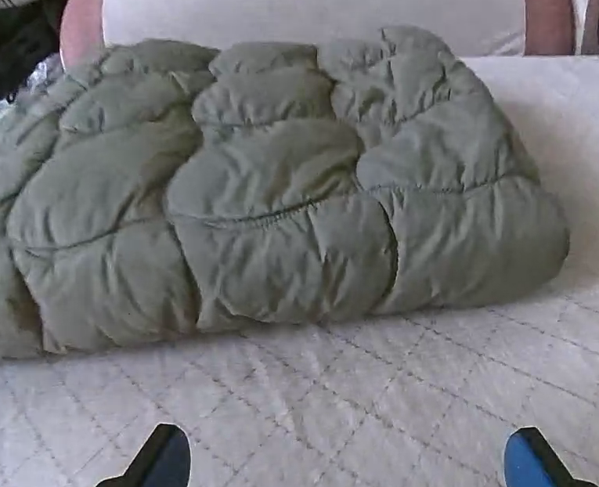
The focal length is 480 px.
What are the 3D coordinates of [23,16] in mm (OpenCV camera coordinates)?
(-517, -434, 718)

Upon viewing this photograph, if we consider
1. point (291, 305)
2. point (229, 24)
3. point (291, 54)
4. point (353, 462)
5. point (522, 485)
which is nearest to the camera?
point (522, 485)

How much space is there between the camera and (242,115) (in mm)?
305

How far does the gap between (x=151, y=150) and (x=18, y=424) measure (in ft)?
0.61

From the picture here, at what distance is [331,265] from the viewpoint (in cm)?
23.1

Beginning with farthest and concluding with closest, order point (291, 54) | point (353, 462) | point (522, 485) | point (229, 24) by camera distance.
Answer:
point (229, 24) > point (291, 54) > point (353, 462) > point (522, 485)

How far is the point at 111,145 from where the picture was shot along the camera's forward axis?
27.0 cm

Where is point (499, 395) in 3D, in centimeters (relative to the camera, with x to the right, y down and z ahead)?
(10.5, 7.9, 22.9)

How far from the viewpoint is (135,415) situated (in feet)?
0.81

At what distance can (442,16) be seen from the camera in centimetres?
63.6

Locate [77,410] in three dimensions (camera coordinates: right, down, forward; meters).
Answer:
(-0.135, 0.095, 0.254)

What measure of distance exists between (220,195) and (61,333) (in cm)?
12.0

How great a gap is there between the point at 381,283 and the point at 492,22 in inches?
23.29

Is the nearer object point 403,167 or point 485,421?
point 485,421

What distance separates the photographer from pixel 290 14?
25.09 inches

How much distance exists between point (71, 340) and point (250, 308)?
108 mm

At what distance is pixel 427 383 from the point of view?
0.24m

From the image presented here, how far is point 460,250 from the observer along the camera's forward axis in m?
0.23

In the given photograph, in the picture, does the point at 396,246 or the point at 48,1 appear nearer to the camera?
the point at 396,246

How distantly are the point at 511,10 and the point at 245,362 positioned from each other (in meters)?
0.66

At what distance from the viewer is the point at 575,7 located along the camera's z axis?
0.63 metres

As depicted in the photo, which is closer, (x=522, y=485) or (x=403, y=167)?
(x=522, y=485)

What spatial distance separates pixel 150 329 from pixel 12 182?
0.13m
